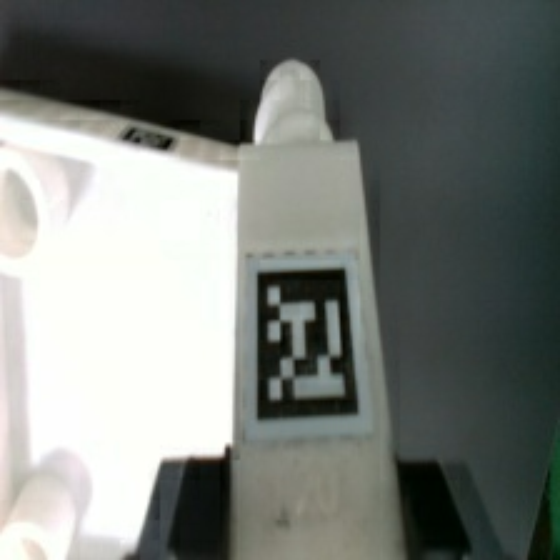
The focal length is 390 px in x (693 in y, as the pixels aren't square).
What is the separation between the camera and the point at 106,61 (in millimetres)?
193

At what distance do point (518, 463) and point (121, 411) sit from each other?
0.26 metres

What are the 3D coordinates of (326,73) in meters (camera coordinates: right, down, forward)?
(0.022, -0.058, 0.202)

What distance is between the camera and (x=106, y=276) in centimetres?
21.1

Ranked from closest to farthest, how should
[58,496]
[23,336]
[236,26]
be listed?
[236,26] → [23,336] → [58,496]

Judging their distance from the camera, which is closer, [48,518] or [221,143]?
[221,143]

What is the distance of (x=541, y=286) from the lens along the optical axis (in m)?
0.24

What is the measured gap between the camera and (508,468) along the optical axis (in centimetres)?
26.4

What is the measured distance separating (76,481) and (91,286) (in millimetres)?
74

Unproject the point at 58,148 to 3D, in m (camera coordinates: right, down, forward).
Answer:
(-0.107, -0.034, 0.188)

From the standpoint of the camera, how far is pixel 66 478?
23.6 cm

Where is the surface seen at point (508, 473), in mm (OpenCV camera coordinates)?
(150, 75, 265)

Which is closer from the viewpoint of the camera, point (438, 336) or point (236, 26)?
point (236, 26)

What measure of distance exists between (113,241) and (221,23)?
0.08 metres

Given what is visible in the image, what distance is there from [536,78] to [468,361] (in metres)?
0.10

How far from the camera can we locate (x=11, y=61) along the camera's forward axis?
0.19 m

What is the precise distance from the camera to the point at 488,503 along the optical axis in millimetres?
268

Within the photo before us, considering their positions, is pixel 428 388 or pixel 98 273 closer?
pixel 98 273

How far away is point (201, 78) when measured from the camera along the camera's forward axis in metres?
0.20

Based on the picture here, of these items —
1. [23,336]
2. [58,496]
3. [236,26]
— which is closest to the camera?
[236,26]

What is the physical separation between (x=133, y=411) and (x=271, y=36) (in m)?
0.14

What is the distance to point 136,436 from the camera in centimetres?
23.4

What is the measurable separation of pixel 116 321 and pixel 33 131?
0.216ft
